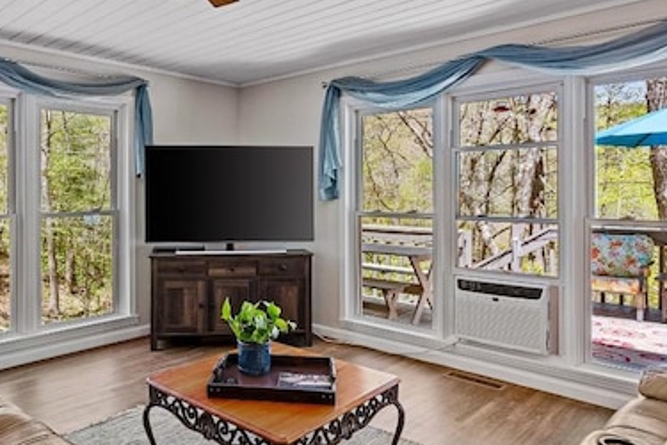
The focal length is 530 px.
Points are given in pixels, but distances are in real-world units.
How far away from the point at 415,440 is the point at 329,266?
82.5 inches

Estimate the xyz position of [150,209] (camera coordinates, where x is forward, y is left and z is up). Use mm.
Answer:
(4246, 1530, 109)

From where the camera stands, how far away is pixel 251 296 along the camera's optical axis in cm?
441

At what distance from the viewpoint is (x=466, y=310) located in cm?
421

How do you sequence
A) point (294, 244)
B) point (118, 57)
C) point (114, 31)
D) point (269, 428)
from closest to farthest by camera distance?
1. point (269, 428)
2. point (114, 31)
3. point (118, 57)
4. point (294, 244)

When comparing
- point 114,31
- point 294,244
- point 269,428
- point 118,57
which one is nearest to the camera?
point 269,428

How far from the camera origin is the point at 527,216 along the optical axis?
402 cm

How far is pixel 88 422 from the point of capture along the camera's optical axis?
9.52 ft

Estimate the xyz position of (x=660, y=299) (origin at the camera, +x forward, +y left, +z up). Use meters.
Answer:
(3.87, -2.05, -0.48)

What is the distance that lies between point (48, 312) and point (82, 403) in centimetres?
127

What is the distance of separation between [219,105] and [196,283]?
76.1 inches

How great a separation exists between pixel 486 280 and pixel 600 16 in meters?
1.87

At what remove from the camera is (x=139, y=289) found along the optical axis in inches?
181

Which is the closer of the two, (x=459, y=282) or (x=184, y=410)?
(x=184, y=410)

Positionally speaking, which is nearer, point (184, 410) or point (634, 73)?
point (184, 410)

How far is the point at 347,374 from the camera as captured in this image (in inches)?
103

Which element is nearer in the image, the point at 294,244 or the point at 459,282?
the point at 459,282

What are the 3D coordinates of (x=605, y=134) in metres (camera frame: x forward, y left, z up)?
(3.71, -1.69, 0.57)

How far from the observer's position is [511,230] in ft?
13.5

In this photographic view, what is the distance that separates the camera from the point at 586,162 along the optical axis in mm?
3768

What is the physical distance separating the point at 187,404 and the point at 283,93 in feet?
11.4

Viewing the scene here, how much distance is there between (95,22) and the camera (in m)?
3.22

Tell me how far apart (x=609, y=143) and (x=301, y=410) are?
270 centimetres
